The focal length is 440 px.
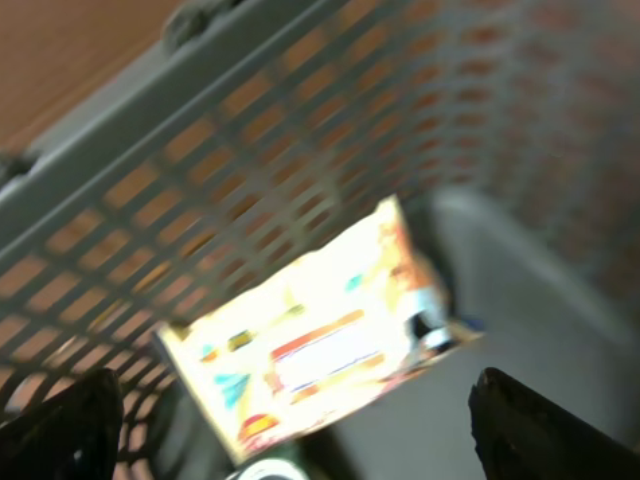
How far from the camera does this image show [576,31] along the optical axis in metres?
0.219

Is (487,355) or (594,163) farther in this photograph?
(487,355)

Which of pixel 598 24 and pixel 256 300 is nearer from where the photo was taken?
pixel 598 24

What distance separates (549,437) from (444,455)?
11.14 inches

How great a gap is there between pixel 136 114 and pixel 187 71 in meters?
0.029

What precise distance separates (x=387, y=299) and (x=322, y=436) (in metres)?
0.124

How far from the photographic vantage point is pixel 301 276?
0.323 meters

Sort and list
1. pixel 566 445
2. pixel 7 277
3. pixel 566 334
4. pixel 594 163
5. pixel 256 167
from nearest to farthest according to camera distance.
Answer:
pixel 566 445, pixel 7 277, pixel 256 167, pixel 594 163, pixel 566 334

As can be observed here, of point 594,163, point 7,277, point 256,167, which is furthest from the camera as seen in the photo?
point 594,163

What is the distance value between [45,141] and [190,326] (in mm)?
170

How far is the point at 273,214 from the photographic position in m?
0.286

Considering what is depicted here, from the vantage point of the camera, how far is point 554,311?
0.338 meters

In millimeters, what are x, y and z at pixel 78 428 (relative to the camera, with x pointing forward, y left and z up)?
(78, 45, -35)

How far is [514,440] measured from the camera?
7.7 centimetres

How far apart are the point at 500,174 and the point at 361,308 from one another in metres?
0.151

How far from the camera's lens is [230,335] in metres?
0.311

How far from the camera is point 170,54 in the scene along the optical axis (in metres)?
0.178

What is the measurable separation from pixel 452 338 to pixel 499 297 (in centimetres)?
5.9

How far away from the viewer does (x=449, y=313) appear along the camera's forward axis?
354mm

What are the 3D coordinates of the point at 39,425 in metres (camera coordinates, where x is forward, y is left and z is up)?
(0.068, 0.046, -0.030)

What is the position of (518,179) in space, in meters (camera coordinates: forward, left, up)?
(0.332, -0.146, 0.045)

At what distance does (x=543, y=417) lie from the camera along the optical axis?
0.072 meters

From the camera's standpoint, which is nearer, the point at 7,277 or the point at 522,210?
the point at 7,277
